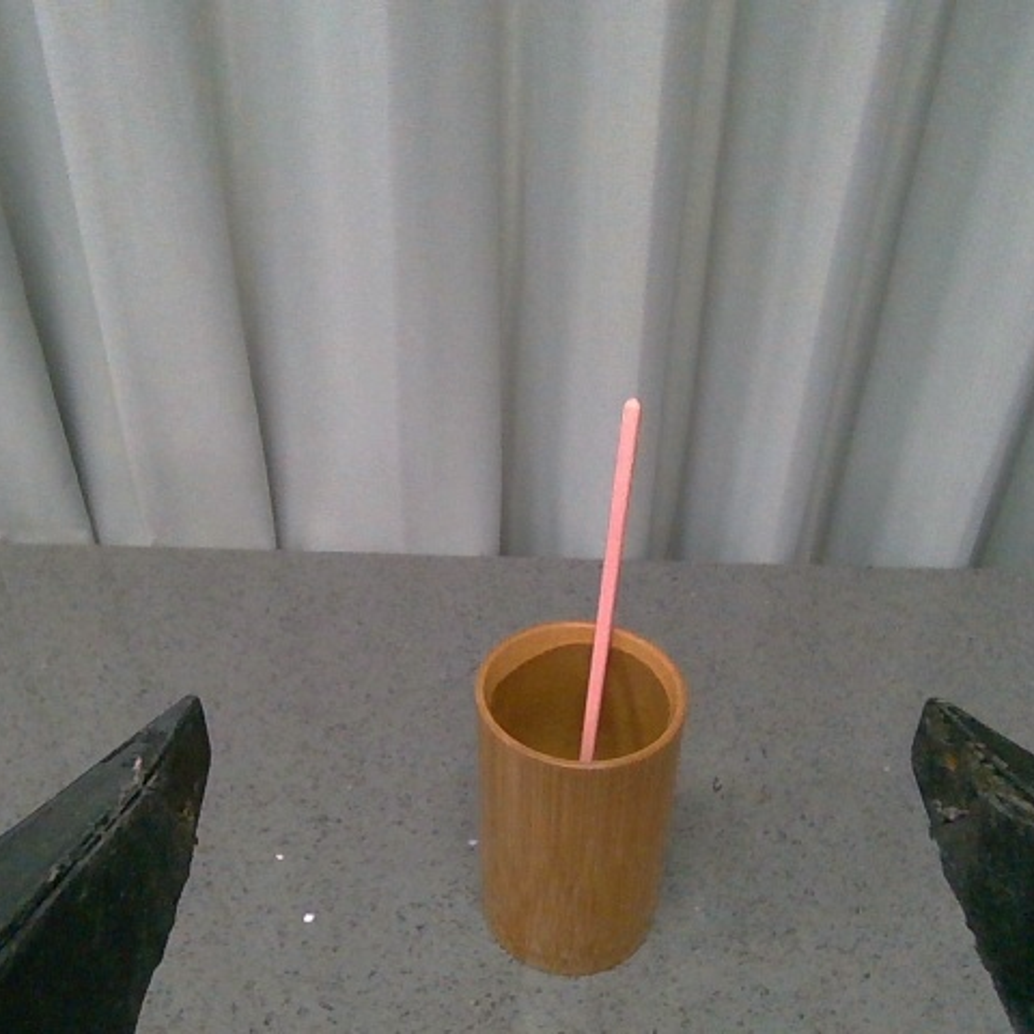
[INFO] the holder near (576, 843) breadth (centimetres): 7.3
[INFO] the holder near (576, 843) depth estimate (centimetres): 31.7
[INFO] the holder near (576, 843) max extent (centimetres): 14.9
